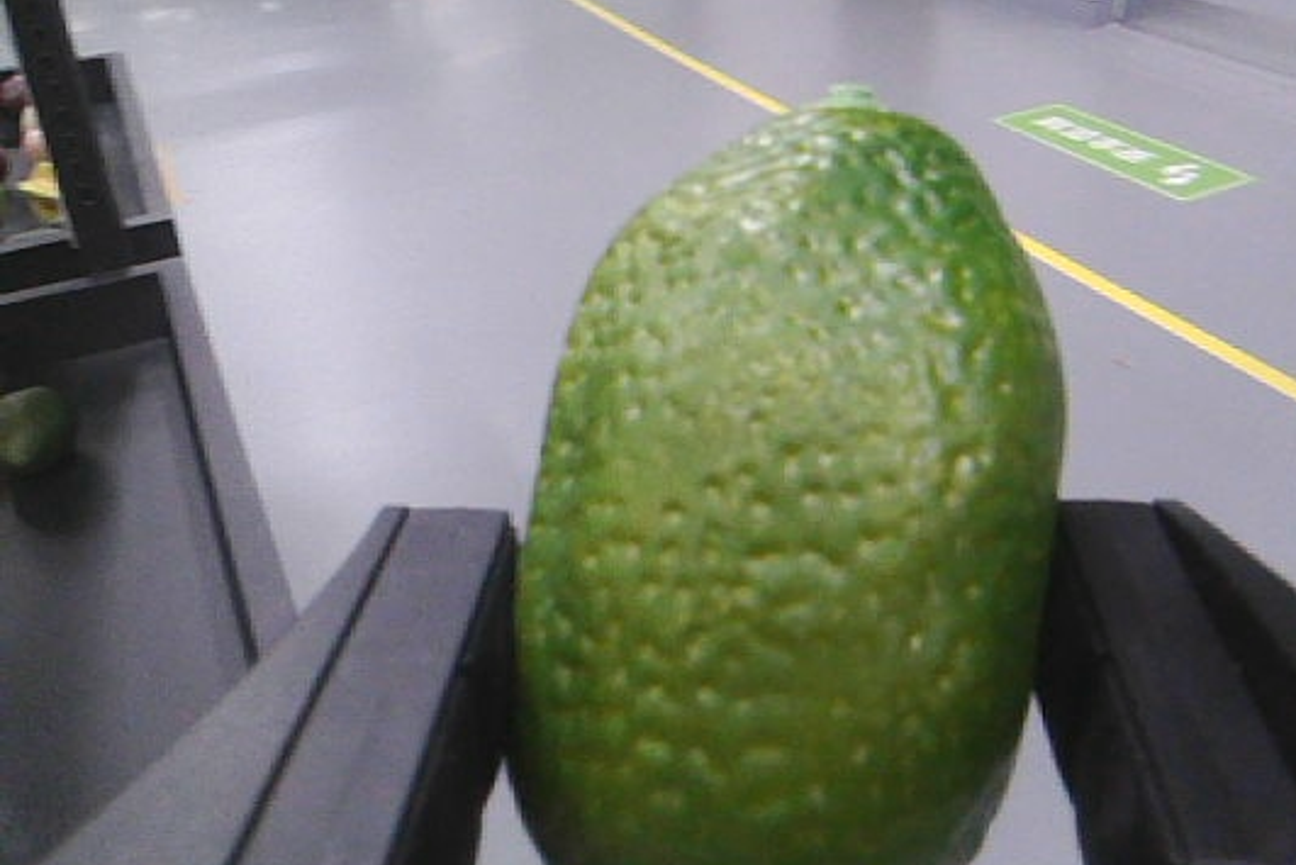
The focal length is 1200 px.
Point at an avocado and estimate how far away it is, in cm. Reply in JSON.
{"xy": [792, 456], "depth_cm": 9.9}
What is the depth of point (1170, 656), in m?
0.09
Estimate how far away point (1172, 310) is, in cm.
259.5
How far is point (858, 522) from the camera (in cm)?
9.7
